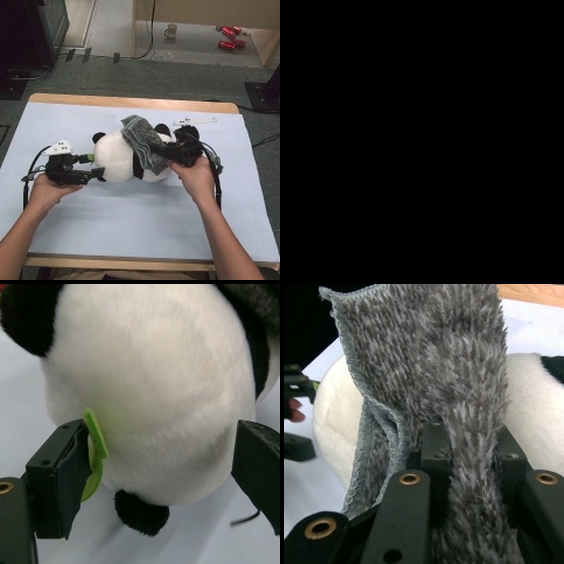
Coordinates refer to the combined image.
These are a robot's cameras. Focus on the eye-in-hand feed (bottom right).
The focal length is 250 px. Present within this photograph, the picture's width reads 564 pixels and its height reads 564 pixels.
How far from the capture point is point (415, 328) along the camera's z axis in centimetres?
11.2

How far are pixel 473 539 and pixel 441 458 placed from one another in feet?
0.083

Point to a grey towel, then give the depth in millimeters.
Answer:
[441, 359], 95 millimeters

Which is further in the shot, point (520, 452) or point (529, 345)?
point (529, 345)

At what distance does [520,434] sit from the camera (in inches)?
4.06

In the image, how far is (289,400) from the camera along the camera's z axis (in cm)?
26.1

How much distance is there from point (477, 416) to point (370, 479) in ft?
0.187

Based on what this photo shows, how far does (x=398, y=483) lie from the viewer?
2.73 inches

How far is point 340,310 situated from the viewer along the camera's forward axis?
124 mm

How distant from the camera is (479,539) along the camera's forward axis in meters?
0.072

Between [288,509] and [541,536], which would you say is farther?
[288,509]

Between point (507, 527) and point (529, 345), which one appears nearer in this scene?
point (507, 527)

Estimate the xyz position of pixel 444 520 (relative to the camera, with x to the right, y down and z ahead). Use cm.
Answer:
(0.6, 2.9, 7.7)

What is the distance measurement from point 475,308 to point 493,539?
80 millimetres

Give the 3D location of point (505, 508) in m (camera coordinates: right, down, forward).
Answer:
(0.025, 0.026, 0.075)

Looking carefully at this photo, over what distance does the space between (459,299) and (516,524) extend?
3.21 inches

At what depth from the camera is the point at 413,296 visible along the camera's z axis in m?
0.116

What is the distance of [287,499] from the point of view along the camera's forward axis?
1.089ft
